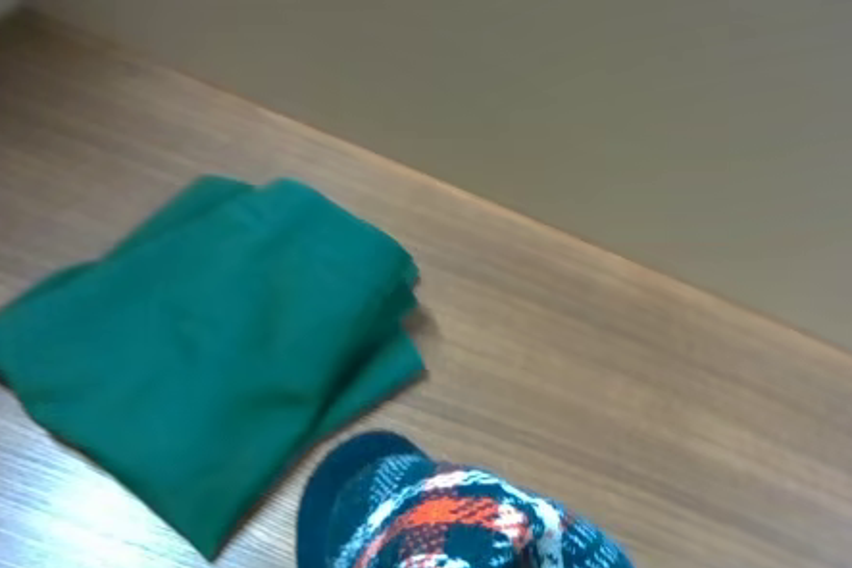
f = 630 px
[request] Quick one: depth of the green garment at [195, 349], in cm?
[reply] 41.5cm
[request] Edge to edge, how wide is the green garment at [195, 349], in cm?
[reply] 23.4cm
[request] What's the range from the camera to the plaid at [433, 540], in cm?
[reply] 8.8cm
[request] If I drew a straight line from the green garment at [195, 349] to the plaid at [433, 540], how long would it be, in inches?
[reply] 14.8in
